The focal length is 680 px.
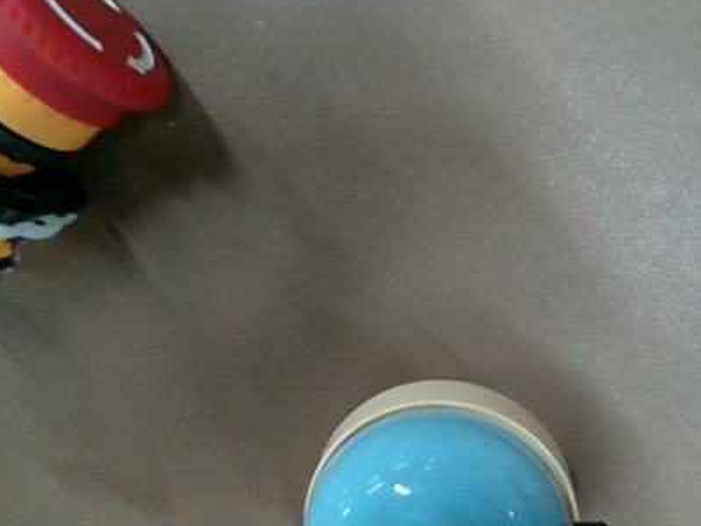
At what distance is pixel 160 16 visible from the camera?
15.4 centimetres

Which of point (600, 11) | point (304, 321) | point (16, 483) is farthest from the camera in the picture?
point (16, 483)

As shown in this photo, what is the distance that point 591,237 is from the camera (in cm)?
14.4

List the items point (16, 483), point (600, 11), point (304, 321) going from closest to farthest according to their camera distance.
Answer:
point (600, 11) → point (304, 321) → point (16, 483)

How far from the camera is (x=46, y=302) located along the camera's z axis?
0.169m

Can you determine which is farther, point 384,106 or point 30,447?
point 30,447

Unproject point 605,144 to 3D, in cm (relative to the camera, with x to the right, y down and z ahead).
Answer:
(5.4, -2.5, 14.1)

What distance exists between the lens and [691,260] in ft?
0.463

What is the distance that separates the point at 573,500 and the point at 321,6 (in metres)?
0.122

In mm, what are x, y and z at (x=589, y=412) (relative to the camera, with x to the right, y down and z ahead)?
(55, 34, 150)

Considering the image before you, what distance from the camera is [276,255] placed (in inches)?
6.20

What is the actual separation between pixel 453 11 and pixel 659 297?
0.250 feet

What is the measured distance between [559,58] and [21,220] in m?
0.114

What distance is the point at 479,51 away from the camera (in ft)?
0.468

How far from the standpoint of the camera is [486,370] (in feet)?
0.502

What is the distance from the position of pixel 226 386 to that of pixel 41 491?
0.193 ft

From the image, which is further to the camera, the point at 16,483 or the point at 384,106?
the point at 16,483

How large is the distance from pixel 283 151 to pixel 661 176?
0.082 metres

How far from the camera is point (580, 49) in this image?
0.139 meters

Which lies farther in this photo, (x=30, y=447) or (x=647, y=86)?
(x=30, y=447)

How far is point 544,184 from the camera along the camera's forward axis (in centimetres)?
14.4

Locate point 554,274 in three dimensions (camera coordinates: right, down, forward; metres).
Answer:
(0.045, 0.002, 0.147)

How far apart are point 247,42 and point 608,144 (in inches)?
3.18
